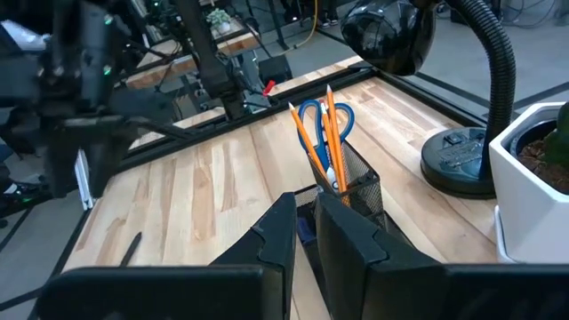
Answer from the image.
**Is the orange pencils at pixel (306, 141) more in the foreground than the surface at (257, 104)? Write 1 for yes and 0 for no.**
1

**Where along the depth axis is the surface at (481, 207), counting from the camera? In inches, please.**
14 in

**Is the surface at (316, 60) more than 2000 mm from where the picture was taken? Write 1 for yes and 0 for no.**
1

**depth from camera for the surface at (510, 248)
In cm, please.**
27 cm

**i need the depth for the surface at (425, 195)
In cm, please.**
40 cm

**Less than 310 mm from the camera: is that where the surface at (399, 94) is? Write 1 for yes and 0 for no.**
0

